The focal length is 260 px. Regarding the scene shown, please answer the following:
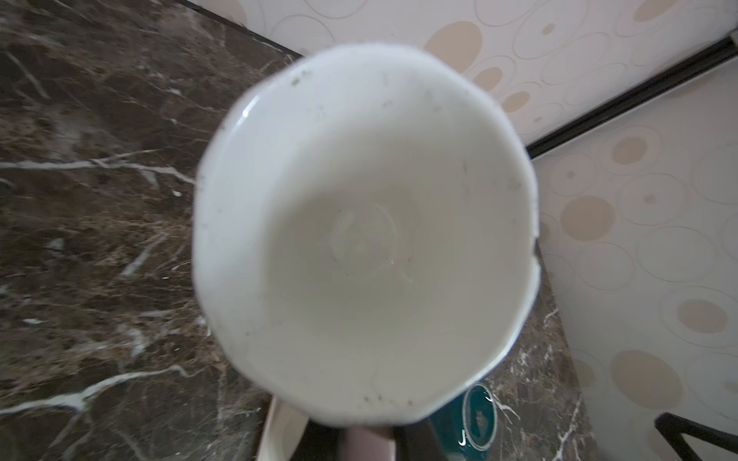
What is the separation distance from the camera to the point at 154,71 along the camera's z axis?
10.23 inches

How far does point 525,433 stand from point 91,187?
63.0cm

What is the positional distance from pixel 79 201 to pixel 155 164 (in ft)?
0.19

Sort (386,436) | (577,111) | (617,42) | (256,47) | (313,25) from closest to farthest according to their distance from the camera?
(386,436) → (256,47) → (313,25) → (617,42) → (577,111)

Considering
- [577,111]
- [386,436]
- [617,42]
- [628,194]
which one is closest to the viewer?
[386,436]

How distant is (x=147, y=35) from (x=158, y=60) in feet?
0.09

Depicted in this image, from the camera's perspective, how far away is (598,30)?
17.18 inches

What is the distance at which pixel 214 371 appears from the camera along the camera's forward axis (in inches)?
8.62

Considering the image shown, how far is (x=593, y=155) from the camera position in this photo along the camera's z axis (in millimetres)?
632

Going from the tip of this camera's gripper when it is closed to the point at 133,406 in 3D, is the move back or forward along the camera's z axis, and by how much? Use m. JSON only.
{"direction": "forward", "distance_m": 0.094}

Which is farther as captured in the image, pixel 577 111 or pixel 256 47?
pixel 577 111

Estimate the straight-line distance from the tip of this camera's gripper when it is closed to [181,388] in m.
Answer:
0.19

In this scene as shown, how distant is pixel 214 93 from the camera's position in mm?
289

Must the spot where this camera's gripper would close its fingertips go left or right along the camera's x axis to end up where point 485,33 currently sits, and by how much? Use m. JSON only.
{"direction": "right", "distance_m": 0.196}

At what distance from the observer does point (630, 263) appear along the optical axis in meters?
0.57

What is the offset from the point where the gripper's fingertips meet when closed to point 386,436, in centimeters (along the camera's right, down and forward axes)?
(0.6, -0.5, -3.3)

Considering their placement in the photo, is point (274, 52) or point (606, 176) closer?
point (274, 52)

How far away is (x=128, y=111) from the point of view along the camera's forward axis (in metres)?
0.24

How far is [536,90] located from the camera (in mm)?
544

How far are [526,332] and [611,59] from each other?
51.8 cm

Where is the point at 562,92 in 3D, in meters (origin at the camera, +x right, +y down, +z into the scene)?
(0.427, -0.282, 0.557)

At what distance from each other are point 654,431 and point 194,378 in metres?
0.84

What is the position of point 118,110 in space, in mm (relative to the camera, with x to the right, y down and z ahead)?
(-224, -103, 233)

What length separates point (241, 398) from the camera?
224mm

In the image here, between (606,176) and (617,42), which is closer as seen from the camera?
(617,42)

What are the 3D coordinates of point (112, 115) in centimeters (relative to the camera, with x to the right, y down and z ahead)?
(-22.6, -9.6, 22.9)

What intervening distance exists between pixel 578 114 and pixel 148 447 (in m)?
0.91
